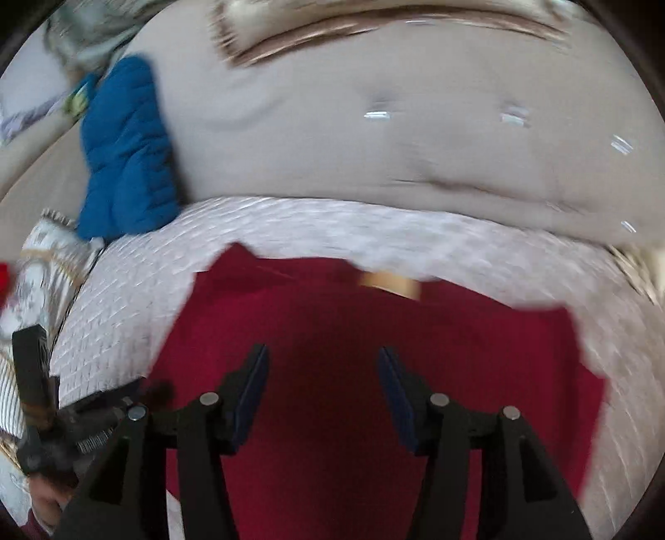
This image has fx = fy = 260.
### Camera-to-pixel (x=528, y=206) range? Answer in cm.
approx. 22.9 cm

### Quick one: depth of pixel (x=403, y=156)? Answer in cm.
approx. 26.8 cm

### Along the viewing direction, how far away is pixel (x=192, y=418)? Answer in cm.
approx. 6.2 cm

